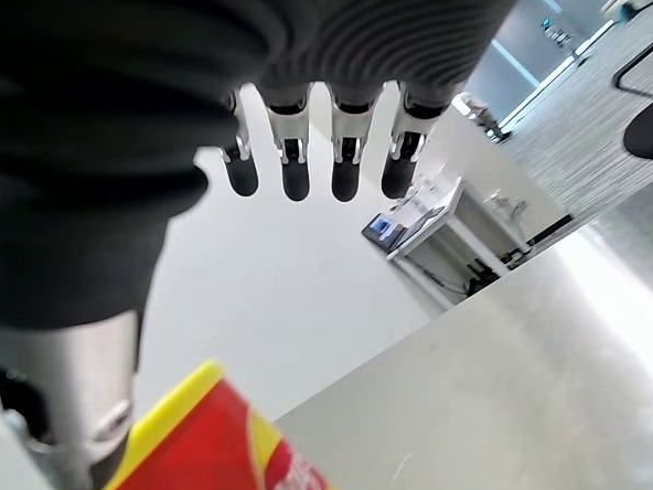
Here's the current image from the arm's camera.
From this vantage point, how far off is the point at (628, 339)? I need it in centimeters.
I'd estimate 24.2 centimeters.
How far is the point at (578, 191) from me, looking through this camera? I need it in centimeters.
173.8 centimeters.
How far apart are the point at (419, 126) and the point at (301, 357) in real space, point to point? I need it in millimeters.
It's about 1061 millimeters.
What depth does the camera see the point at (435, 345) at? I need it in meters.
It's roughly 0.445 meters from the lens.
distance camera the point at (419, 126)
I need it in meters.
I'd estimate 0.137 meters.
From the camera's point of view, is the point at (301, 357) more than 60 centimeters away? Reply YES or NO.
YES.
